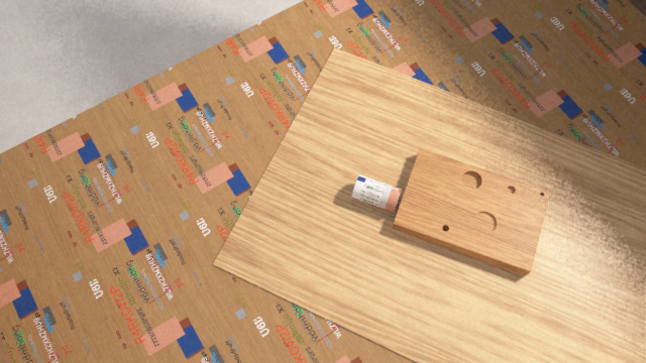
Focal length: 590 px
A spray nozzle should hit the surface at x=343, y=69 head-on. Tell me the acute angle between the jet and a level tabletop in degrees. 90 degrees
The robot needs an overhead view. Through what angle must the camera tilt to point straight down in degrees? 23 degrees
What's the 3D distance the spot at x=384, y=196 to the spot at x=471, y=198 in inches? 4.7 inches
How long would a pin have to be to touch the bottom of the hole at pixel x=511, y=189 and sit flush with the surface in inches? 0.2 inches
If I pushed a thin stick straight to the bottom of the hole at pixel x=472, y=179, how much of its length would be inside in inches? 0.3 inches
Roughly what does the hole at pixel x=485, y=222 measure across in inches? 1.2 inches
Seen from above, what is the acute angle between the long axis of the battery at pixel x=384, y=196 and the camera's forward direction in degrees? 69 degrees
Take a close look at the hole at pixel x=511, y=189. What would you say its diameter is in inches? 0.5 inches
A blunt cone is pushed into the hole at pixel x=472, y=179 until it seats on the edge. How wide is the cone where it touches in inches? 1.1 inches
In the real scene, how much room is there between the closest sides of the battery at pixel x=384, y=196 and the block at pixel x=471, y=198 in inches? 0.2 inches
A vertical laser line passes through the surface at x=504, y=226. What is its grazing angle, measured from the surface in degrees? 90 degrees
